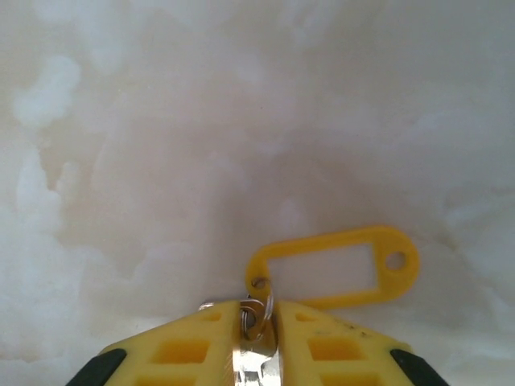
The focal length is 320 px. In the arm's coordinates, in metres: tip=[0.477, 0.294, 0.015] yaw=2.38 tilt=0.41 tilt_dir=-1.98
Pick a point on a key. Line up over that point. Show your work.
Key: pixel (256, 367)
Spot straight below the gripper: (259, 315)
Error right in the picture ≈ -0.001 m
Error up in the picture ≈ -0.018 m
Picture right, in the arm's axes = (cos(yaw), sin(yaw)) = (cos(2.38), sin(2.38)) = (-0.724, 0.690)
Picture up, in the arm's axes = (-sin(yaw), cos(yaw)) = (-0.690, -0.724)
Move = error right * picture right + error up * picture up = -0.001 * (-0.724, 0.690) + (-0.018) * (-0.690, -0.724) = (0.013, 0.012) m
Goal = tip + move = (0.477, 0.294) + (0.013, 0.012) = (0.490, 0.306) m
Length of the move = sqrt(0.013^2 + 0.012^2) = 0.018 m
Lined up to begin with (within 0.02 m)? 0.018 < 0.02, so yes
